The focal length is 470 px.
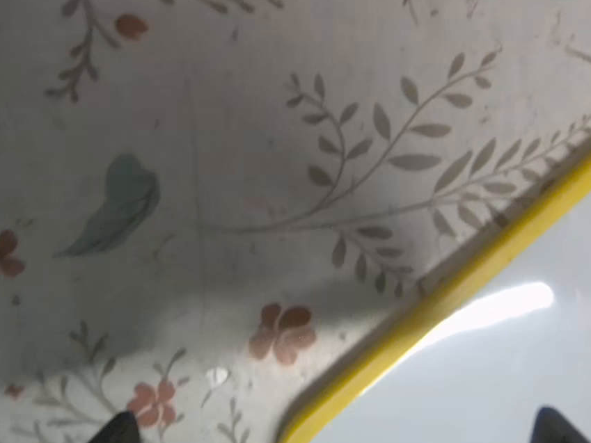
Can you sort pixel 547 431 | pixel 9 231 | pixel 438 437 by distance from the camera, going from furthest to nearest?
pixel 438 437, pixel 9 231, pixel 547 431

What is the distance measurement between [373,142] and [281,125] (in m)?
0.02

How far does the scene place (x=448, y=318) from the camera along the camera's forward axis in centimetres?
12.5

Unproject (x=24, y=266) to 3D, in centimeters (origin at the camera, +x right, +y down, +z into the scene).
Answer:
(-6.1, 0.9, 11.4)

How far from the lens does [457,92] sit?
108 mm

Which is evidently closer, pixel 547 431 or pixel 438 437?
pixel 547 431

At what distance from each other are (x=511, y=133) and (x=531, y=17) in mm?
26

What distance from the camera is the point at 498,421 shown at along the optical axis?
0.444 feet

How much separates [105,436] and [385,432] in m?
0.07

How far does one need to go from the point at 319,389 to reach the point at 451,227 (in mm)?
53

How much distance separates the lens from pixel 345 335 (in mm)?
124

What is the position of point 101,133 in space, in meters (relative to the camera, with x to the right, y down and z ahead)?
(-0.042, -0.019, 0.106)

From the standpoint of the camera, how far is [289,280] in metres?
0.12

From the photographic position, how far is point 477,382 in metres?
0.13

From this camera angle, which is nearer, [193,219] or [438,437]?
[193,219]

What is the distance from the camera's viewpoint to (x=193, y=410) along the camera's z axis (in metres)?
0.13

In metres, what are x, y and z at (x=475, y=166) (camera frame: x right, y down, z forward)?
(0.046, -0.013, 0.114)

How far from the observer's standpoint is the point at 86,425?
126 millimetres

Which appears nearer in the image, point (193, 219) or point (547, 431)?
point (547, 431)

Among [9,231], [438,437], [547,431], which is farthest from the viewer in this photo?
[438,437]

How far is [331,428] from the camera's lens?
0.13 metres

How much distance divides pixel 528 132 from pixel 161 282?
97 mm

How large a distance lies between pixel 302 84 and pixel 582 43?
0.07 metres
